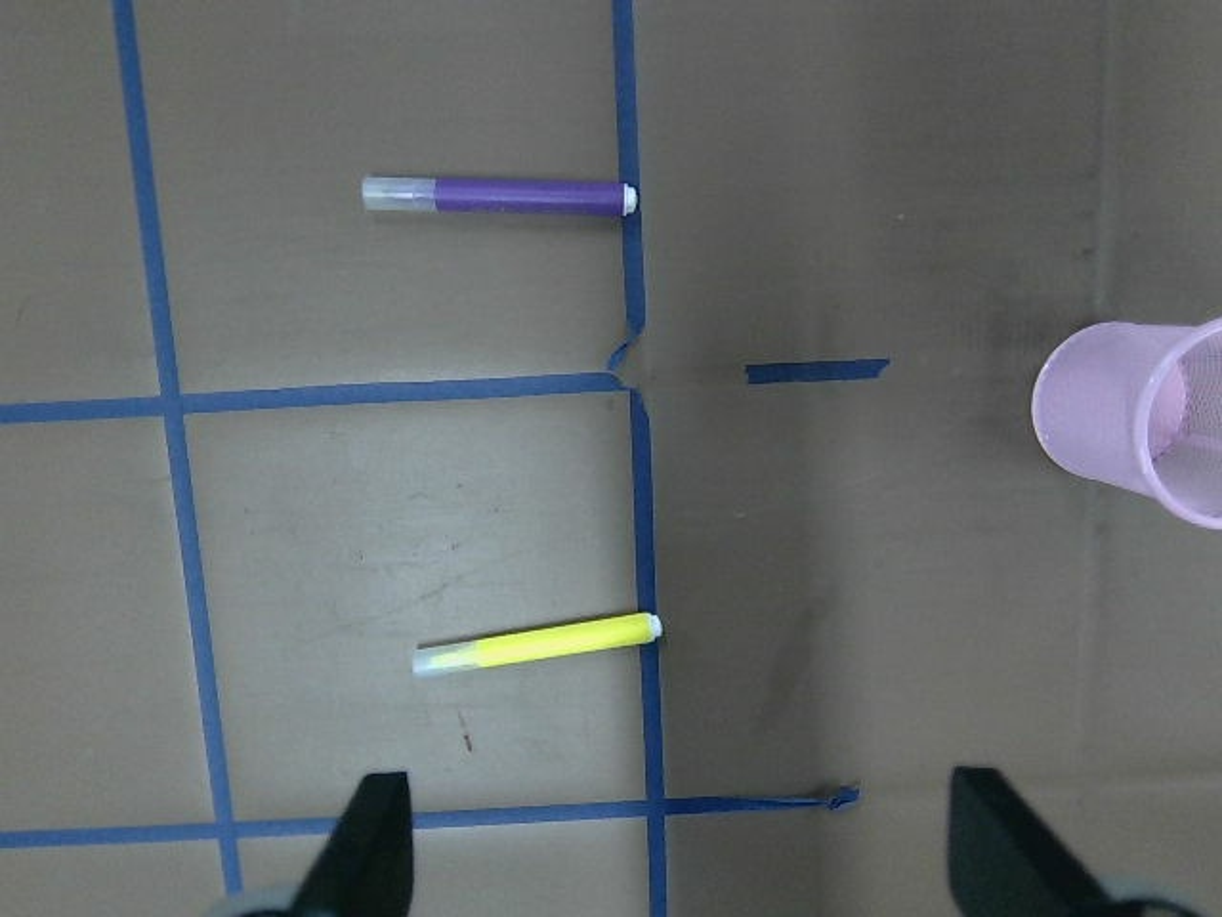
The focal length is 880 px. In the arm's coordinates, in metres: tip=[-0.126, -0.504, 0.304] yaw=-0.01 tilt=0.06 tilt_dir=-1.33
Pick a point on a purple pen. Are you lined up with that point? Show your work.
Purple pen: at (451, 195)
Where the gripper would land: (631, 479)
Error right in the picture ≈ -0.087 m
Error up in the picture ≈ 0.143 m
Picture right, in the arm's axes = (cos(yaw), sin(yaw)) = (cos(-0.01), sin(-0.01)) = (1.000, -0.010)
Picture up, in the arm's axes = (-sin(yaw), cos(yaw)) = (0.010, 1.000)
Move = error right × picture right + error up × picture up = -0.087 × (1.000, -0.010) + 0.143 × (0.010, 1.000) = (-0.086, 0.144) m
New position = tip + move = (-0.126, -0.504) + (-0.086, 0.144) = (-0.212, -0.360) m
Distance to move = √((-0.086)² + 0.144²) = 0.168 m
Lined up (within 0.02 m)? 0.168 ≥ 0.02, so no
